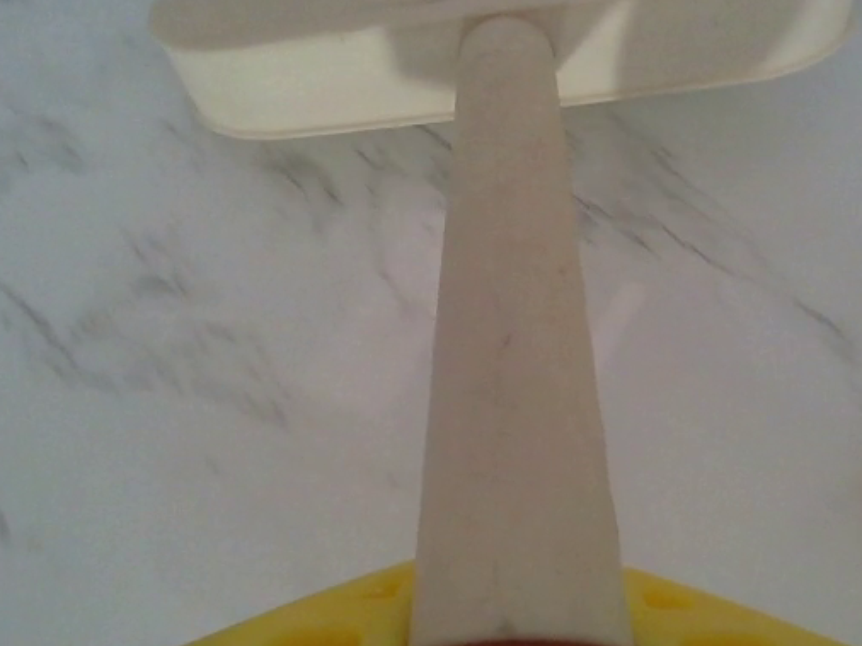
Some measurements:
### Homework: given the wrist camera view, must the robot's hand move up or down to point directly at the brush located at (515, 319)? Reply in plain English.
Needs to go up.

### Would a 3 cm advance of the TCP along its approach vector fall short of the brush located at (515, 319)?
No.

